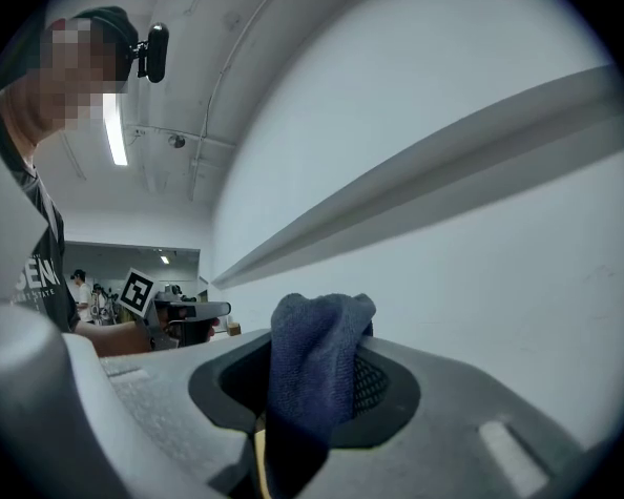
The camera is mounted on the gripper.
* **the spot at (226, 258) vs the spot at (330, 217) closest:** The spot at (330, 217)
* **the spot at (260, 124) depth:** 116.2 cm
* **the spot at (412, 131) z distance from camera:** 29.3 cm
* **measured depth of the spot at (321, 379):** 7.5 cm
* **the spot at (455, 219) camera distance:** 34.6 cm
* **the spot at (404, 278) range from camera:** 44.7 cm
